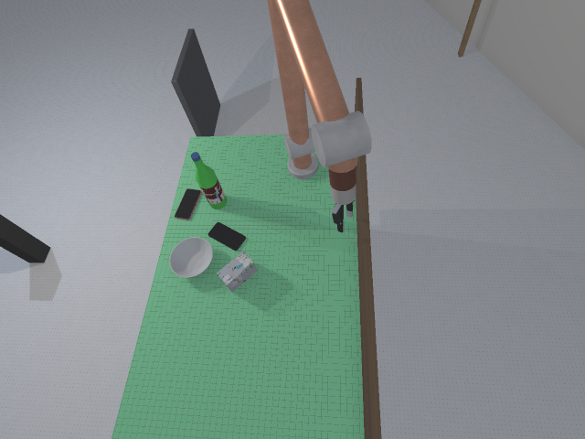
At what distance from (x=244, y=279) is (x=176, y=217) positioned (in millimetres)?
423

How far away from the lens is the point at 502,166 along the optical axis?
8.474ft

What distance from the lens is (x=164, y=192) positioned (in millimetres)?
2779

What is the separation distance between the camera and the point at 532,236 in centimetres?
229.9

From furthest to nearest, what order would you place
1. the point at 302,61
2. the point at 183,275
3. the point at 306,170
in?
1. the point at 306,170
2. the point at 183,275
3. the point at 302,61

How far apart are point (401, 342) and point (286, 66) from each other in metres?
1.618

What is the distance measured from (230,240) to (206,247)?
0.098 m

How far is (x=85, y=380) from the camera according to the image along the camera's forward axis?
6.999 ft

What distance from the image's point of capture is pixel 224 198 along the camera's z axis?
1.517 meters

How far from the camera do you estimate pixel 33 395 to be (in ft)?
6.962

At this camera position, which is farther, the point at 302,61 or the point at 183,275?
the point at 183,275

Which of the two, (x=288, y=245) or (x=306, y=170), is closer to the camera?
(x=288, y=245)

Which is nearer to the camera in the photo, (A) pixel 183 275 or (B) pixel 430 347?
(A) pixel 183 275

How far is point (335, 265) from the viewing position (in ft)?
4.441

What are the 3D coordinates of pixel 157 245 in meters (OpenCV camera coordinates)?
(-0.936, 0.181, 2.548)

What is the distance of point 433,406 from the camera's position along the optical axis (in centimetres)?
188.7

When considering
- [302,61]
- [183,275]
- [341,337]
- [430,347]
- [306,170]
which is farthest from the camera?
[430,347]

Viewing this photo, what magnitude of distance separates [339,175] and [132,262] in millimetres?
2050

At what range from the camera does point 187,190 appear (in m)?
1.592

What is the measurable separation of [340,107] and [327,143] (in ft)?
0.310

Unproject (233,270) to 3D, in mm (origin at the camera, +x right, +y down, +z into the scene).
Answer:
(-209, 180, 1303)

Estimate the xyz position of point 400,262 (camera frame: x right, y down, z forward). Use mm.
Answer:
(680, 267, 2303)

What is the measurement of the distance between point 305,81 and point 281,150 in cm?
81.8
